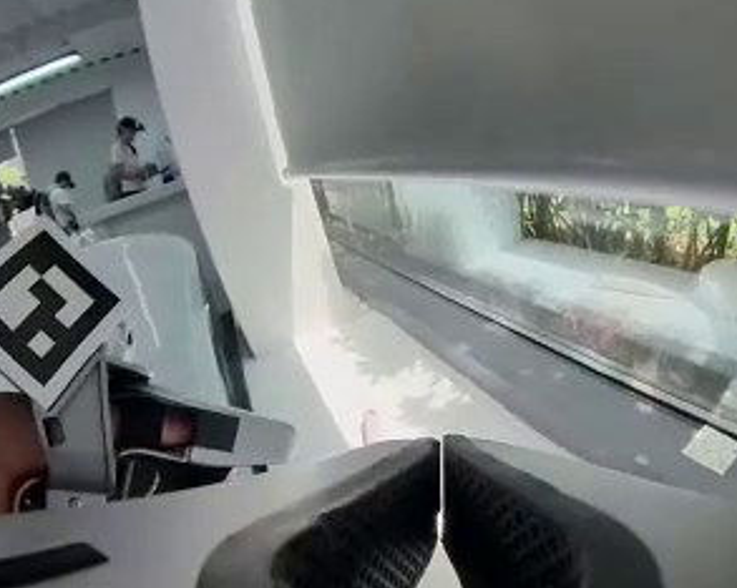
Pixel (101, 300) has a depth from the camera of 16.3 centimetres.
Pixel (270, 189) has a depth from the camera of 70.3 centimetres.
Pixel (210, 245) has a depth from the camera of 69.0 centimetres.
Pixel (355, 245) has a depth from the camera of 104.9 centimetres.
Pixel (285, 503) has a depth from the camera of 7.8 centimetres.
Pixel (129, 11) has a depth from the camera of 254.0 centimetres.
